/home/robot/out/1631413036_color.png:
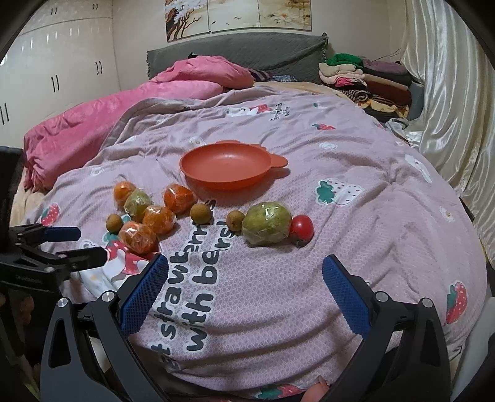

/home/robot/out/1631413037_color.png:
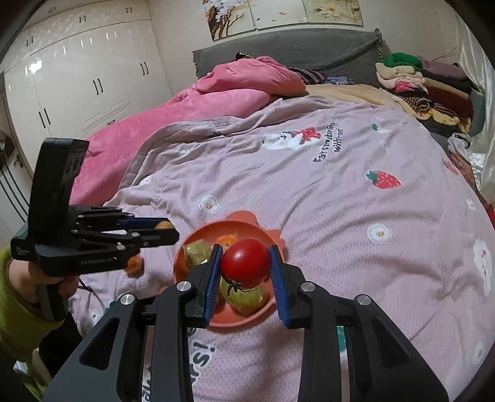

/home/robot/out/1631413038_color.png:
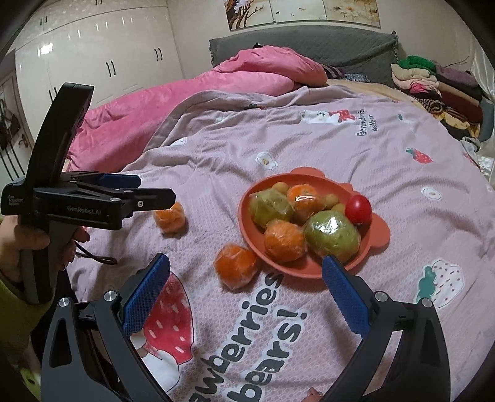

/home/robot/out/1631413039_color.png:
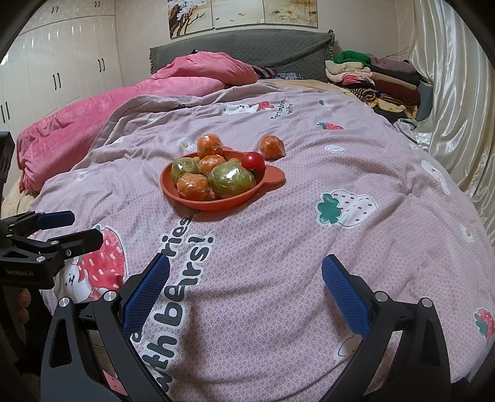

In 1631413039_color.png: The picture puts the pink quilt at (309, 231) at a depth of 6.7 inches.
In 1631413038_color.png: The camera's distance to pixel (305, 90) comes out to 20.3 inches.
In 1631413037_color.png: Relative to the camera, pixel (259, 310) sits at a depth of 6.7 inches.
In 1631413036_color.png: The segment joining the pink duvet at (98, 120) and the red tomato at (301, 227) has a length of 24.2 inches.
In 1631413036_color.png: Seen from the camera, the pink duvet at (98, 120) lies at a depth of 15.9 inches.
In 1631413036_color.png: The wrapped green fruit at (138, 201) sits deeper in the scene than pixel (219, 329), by 3.4 inches.
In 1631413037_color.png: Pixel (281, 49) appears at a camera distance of 55.9 inches.
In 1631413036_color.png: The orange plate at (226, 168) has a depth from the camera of 11.8 inches.
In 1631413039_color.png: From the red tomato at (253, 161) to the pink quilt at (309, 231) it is 4.3 inches.
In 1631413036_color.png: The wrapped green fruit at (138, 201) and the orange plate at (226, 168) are 5.8 inches apart.
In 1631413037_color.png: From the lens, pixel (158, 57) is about 78.2 inches away.
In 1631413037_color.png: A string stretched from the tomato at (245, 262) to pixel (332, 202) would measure 8.3 inches.
